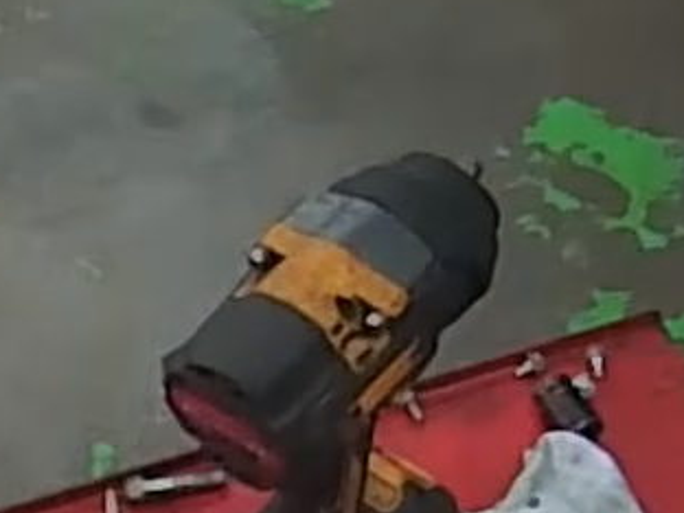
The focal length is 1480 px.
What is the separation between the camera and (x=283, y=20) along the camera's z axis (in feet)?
4.35

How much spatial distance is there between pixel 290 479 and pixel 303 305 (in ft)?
0.42

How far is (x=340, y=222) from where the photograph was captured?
60.4 centimetres

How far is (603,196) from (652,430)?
1.080 feet

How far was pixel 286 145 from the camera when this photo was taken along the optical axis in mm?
1201

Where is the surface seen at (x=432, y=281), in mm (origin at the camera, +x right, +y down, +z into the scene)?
(36, 10, 589)

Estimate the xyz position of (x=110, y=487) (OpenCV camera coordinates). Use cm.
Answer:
(-12.6, 12.6, 82.8)

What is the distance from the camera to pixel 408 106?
4.077 ft

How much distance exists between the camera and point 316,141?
1205 millimetres

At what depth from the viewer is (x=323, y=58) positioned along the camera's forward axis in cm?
128.7

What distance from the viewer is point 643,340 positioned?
0.91 meters

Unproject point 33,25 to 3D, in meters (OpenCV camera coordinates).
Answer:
(-0.278, -0.209, 1.338)

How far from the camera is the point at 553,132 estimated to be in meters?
1.24

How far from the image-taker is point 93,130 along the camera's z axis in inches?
48.68

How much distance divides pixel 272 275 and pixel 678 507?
13.48 inches

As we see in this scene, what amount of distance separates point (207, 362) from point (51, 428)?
51.4cm
